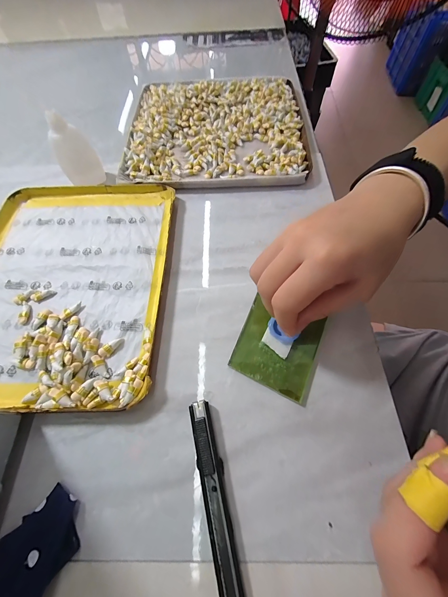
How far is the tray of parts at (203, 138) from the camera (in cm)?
34.6
